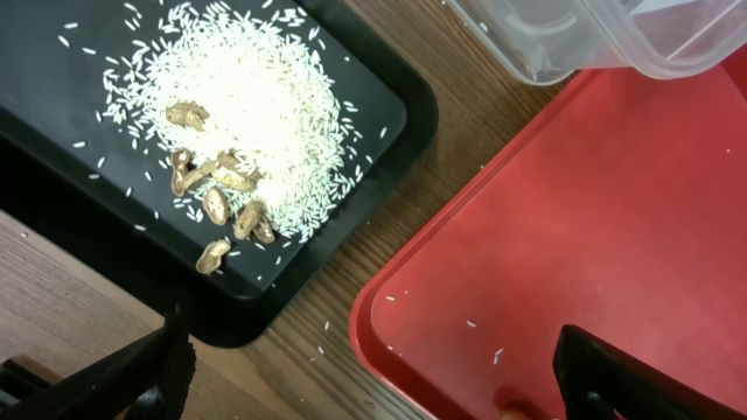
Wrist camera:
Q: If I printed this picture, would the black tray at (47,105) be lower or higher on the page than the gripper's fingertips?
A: Higher.
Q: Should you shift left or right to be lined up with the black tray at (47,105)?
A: Left.
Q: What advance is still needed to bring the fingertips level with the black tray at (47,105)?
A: 0.146 meters.
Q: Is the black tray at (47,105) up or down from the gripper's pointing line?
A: Up.
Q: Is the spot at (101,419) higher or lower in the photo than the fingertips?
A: Lower.
